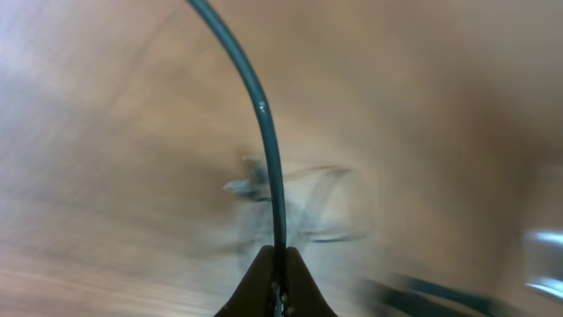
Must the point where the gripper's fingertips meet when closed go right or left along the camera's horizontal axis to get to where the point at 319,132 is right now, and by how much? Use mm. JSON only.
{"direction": "right", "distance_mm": 47}

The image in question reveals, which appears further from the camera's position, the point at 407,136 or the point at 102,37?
the point at 407,136

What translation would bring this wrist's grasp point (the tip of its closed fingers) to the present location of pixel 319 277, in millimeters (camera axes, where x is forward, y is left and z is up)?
(289, -52, -126)

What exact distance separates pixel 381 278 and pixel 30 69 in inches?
19.54

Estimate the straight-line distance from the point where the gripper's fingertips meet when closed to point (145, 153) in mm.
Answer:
200

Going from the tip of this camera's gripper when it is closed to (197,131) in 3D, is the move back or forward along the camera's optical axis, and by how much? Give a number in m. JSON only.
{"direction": "forward", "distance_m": 0.177}

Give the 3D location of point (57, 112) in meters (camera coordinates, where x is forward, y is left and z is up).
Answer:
(0.215, 0.171, 0.036)

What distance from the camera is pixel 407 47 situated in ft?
1.361

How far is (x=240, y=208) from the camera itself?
1.009 ft

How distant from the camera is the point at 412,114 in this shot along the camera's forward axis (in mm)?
441

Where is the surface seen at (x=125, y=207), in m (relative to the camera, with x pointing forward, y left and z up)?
(0.249, 0.137, -0.042)

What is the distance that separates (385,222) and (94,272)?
1.245ft

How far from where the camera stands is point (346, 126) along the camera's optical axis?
37.1cm

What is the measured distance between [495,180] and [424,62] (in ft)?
1.214

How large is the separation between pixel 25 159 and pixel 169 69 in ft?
0.421

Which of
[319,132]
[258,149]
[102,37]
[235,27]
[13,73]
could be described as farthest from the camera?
[319,132]

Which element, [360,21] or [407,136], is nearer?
[360,21]

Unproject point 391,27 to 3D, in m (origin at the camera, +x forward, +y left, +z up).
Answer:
(0.392, -0.152, 0.182)

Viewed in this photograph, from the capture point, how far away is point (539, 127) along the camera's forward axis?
63.0 centimetres

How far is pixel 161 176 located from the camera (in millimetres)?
261

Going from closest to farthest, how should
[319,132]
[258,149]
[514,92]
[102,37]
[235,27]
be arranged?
[102,37] → [235,27] → [258,149] → [319,132] → [514,92]

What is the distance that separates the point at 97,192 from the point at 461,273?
2.243 ft

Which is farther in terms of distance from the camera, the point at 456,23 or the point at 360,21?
the point at 456,23

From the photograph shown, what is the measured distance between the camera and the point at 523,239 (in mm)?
728

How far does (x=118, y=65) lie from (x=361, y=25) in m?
0.286

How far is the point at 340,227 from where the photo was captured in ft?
1.285

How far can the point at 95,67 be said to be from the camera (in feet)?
0.734
